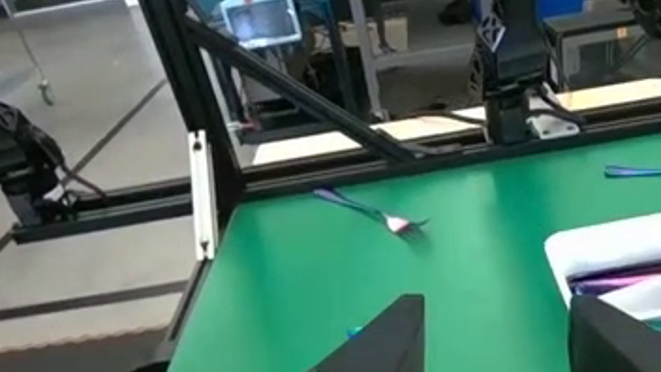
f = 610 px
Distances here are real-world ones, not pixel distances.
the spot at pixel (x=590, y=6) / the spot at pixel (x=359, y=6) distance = 1.10 metres
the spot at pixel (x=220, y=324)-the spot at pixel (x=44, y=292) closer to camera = the spot at pixel (x=220, y=324)
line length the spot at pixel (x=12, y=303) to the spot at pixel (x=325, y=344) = 2.33 metres
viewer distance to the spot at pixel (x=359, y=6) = 2.78 metres
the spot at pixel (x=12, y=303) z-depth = 2.50 metres
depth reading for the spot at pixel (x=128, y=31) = 5.87 metres
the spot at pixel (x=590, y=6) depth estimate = 2.77 metres
